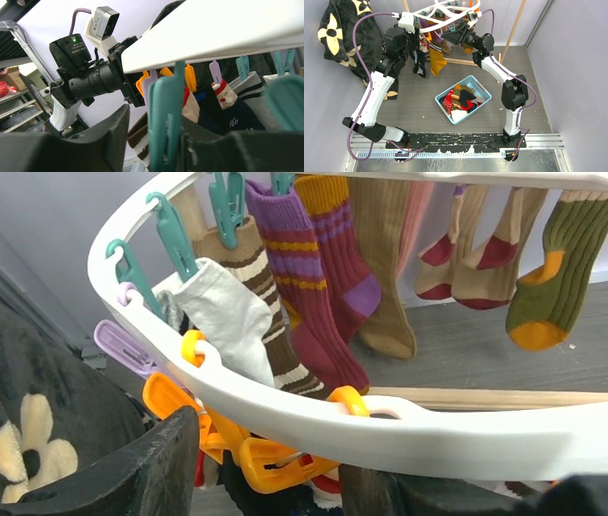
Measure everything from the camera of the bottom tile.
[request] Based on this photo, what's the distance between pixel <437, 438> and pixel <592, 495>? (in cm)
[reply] 4.6 cm.
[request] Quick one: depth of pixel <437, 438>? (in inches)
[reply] 3.2 in.
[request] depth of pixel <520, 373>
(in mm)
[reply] 618 mm.
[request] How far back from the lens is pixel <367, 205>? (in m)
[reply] 0.423 m.
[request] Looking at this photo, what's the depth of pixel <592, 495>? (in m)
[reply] 0.036 m.
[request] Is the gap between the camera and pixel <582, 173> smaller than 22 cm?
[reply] Yes.
